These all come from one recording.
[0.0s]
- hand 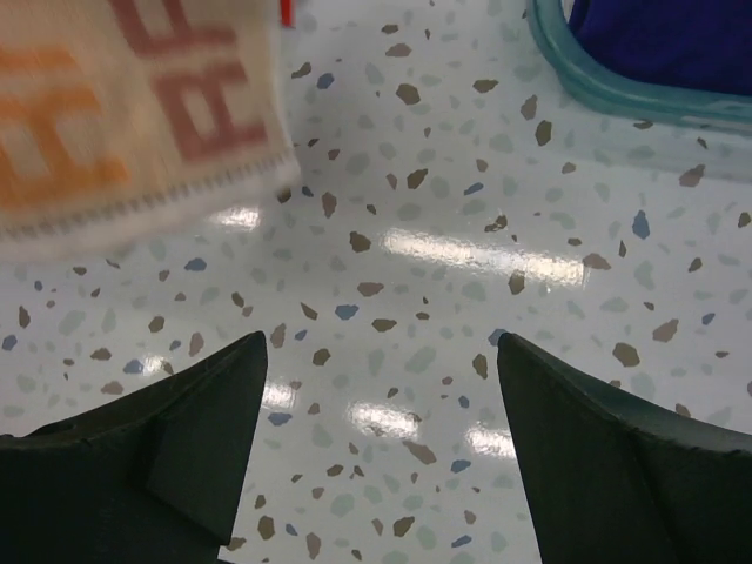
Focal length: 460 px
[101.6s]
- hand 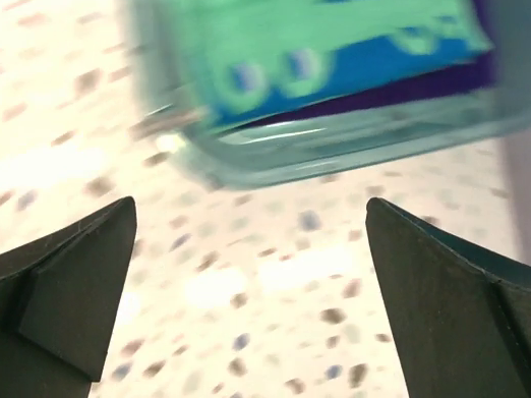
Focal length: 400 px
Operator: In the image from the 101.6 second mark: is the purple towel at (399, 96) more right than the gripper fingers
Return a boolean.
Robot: True
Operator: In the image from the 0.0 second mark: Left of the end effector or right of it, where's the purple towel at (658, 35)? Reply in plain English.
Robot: Confirmed: right.
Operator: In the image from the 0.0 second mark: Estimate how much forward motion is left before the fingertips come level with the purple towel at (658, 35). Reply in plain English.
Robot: 27.6 cm along the approach axis.
